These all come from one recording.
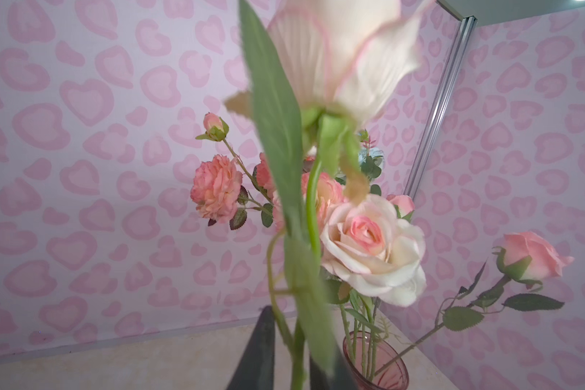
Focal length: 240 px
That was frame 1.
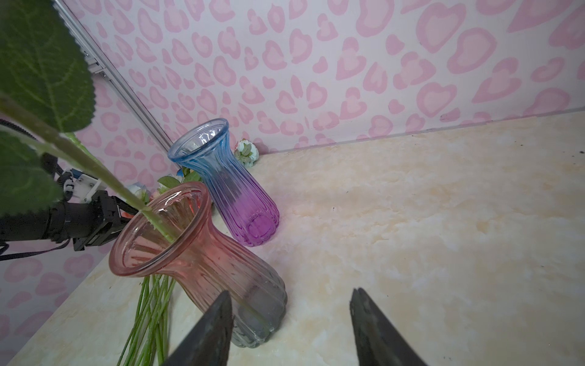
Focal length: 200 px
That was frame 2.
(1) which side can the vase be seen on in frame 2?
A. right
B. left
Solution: B
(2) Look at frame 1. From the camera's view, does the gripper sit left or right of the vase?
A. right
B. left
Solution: B
